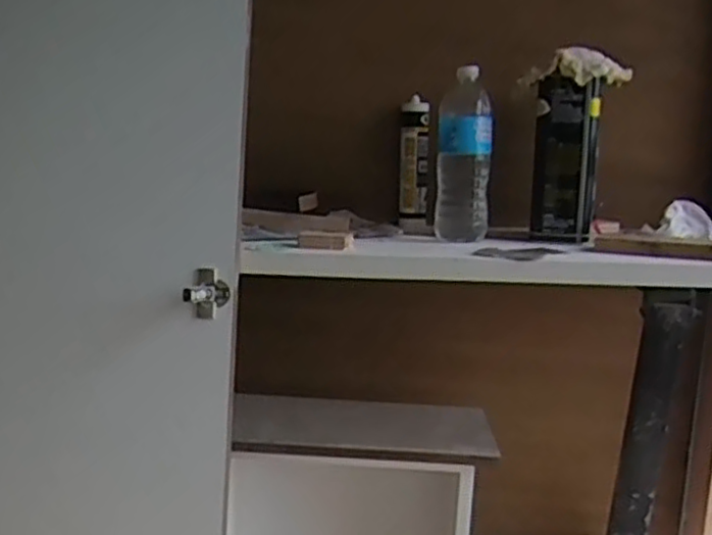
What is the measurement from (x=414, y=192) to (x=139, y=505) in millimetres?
655

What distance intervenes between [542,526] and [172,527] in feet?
2.480

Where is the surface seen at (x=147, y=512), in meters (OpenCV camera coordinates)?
(-0.284, 0.333, 0.981)

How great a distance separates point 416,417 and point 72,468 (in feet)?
1.735

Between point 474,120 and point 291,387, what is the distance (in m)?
0.737

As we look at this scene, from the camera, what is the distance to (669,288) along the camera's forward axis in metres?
0.917

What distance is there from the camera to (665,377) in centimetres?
103.1

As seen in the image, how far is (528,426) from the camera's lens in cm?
132.9

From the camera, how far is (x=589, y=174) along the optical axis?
3.347 ft

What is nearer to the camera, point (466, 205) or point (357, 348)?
point (466, 205)

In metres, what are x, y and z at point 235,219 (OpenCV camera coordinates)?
(-0.153, -0.061, 0.911)

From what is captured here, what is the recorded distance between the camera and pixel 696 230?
1.047 metres

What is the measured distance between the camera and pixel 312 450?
1.061 metres

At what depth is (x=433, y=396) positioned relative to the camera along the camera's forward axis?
1.391m

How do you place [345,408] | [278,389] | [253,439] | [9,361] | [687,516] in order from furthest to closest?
1. [278,389]
2. [687,516]
3. [345,408]
4. [253,439]
5. [9,361]

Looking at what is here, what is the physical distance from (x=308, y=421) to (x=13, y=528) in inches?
17.13

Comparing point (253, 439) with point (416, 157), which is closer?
point (253, 439)

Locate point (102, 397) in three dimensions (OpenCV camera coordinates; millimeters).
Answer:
(-346, 178, 984)

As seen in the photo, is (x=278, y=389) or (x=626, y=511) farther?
(x=278, y=389)

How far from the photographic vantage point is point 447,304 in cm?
125.9

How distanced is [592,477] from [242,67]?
3.202ft

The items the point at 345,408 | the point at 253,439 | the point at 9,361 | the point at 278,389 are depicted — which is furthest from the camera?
the point at 278,389

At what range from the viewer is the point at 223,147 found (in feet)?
2.923
